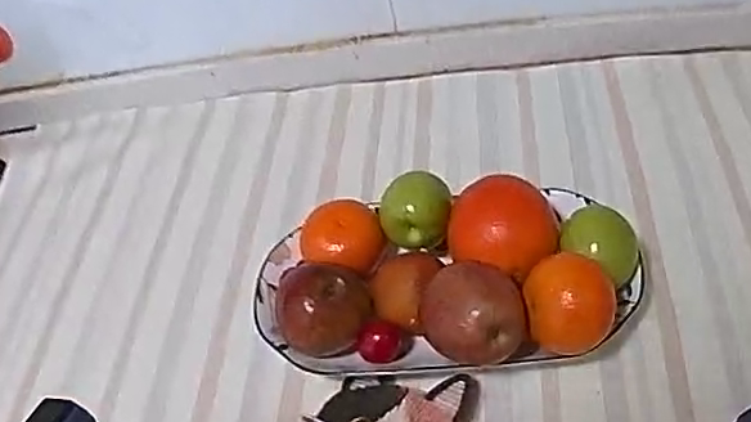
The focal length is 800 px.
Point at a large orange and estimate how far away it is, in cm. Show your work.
Location: (503, 224)
Opposite edges: (452, 208), (559, 240)
Apparent span = sqrt((559 - 452)^2 + (240 - 208)^2) = 112 px
Actual span: about 7.5 cm
Depth = focal length * actual span / apparent span = 800 * 7.5 / 112 = 53.6 cm
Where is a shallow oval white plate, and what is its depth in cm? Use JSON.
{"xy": [625, 311], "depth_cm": 51.6}
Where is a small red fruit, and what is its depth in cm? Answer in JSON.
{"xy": [378, 340], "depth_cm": 51.9}
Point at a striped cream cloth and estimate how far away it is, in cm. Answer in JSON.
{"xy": [187, 238], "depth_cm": 66.8}
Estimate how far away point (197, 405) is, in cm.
53.9
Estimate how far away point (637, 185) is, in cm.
63.4
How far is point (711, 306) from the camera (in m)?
0.534
